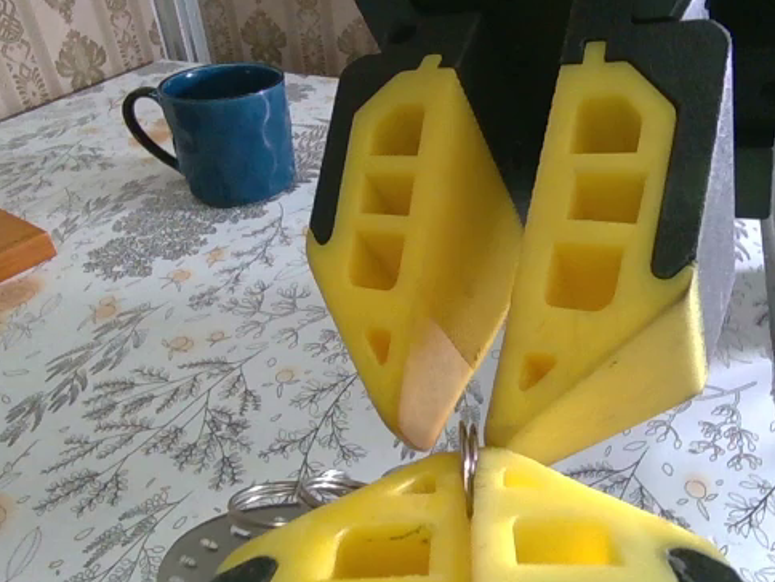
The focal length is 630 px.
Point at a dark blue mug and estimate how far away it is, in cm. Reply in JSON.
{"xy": [224, 109], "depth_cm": 41.9}
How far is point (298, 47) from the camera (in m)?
0.789
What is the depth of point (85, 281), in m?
0.390
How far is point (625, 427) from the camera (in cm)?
10.0
